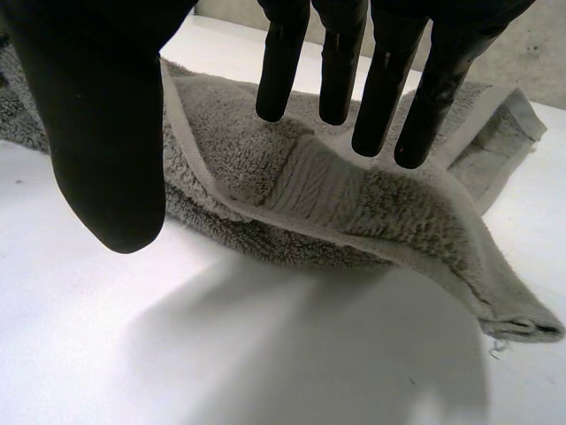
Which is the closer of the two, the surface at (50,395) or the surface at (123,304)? The surface at (50,395)
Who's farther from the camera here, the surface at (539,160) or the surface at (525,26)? The surface at (525,26)
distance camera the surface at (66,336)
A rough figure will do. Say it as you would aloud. Sixteen centimetres
